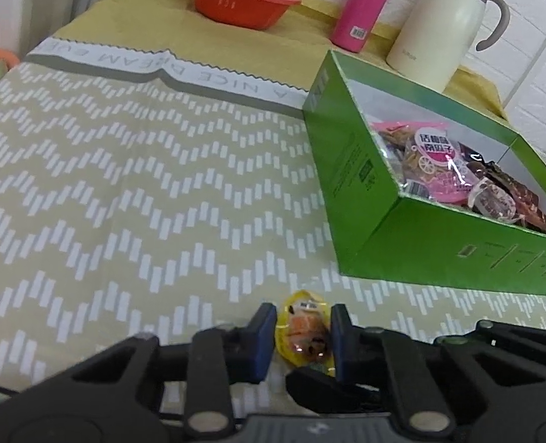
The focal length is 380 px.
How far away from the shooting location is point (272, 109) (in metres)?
0.346

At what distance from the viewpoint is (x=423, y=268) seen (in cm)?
22.9

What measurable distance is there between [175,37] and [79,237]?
0.316 metres

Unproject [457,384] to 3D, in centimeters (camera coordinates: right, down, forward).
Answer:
(4.2, 3.8, 7.4)

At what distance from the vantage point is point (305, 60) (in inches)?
19.05

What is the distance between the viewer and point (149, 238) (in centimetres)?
20.0

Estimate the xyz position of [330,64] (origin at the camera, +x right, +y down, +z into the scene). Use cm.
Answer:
(4.8, -13.9, 31.2)

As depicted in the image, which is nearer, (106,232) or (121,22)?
(106,232)

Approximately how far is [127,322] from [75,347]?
0.029 metres

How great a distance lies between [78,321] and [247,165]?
164mm

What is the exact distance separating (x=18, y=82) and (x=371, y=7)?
561 millimetres

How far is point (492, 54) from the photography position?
698 millimetres

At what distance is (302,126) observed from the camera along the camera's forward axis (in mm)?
342

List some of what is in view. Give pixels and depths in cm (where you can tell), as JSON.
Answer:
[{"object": "green box", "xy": [436, 198]}, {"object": "pink bottle", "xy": [365, 9], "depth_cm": 57.1}, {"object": "cream jug", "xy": [446, 27], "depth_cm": 55.6}, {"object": "chevron tablecloth", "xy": [106, 188], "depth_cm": 21.3}, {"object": "small yellow jelly snack", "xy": [304, 330], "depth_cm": 14.9}]

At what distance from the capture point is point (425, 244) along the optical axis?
210mm

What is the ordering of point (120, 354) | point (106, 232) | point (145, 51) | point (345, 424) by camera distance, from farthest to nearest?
point (145, 51)
point (106, 232)
point (120, 354)
point (345, 424)

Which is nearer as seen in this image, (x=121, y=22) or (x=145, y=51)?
(x=145, y=51)

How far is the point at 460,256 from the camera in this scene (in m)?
0.221
